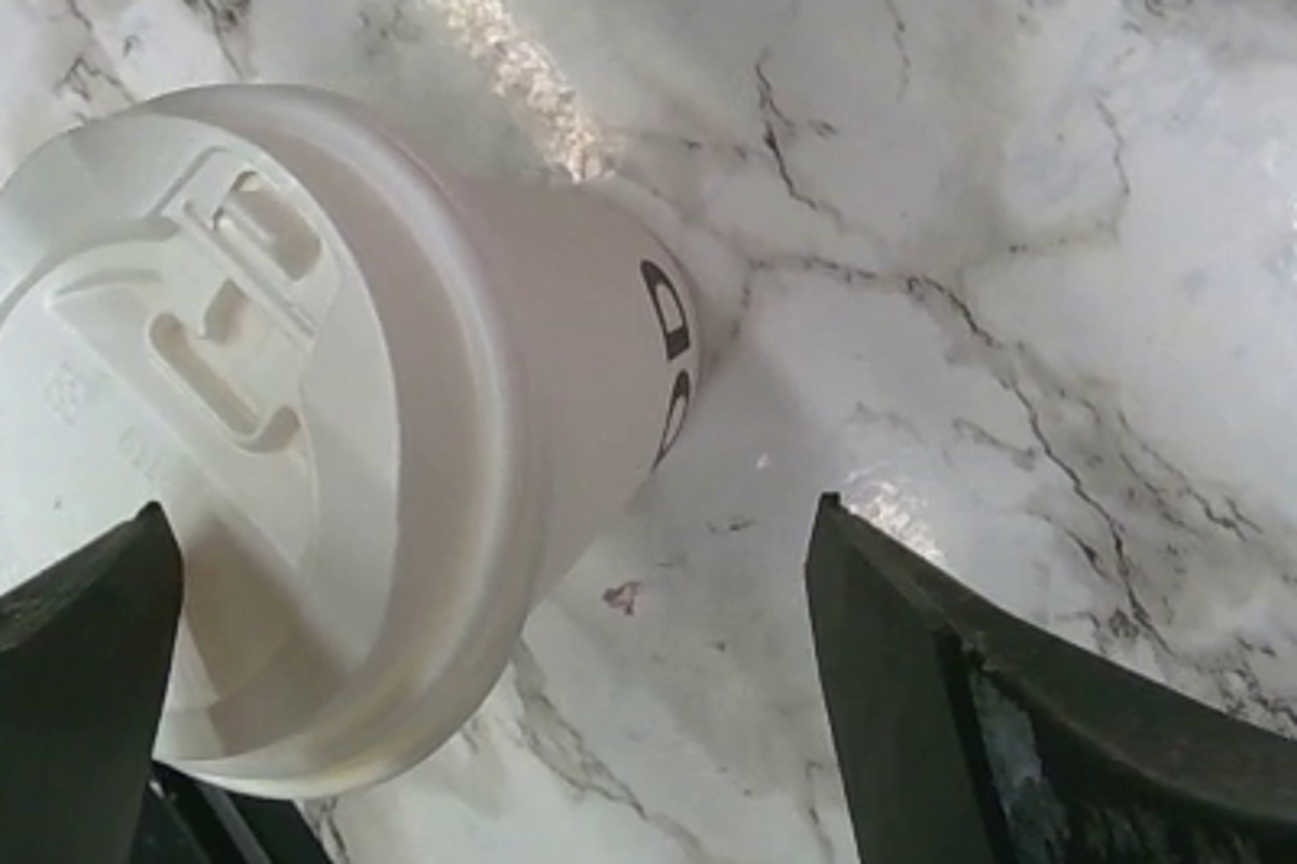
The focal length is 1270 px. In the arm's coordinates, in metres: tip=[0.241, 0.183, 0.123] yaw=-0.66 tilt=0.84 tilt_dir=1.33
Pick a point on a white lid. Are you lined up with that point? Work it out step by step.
White lid: at (163, 325)
Going straight down, the gripper lands at: (490, 546)
Error right in the picture ≈ -0.038 m
Error up in the picture ≈ 0.026 m
Picture right, in the arm's axes = (cos(yaw), sin(yaw)) = (cos(-0.66), sin(-0.66)) = (0.790, -0.613)
Picture up, in the arm's axes = (-sin(yaw), cos(yaw)) = (0.613, 0.790)
Move = error right × picture right + error up × picture up = -0.038 × (0.790, -0.613) + 0.026 × (0.613, 0.790) = (-0.014, 0.044) m
New position = tip + move = (0.241, 0.183) + (-0.014, 0.044) = (0.227, 0.227) m
Distance to move = √((-0.014)² + 0.044²) = 0.046 m
Lined up (within 0.02 m)? 0.046 ≥ 0.02, so no
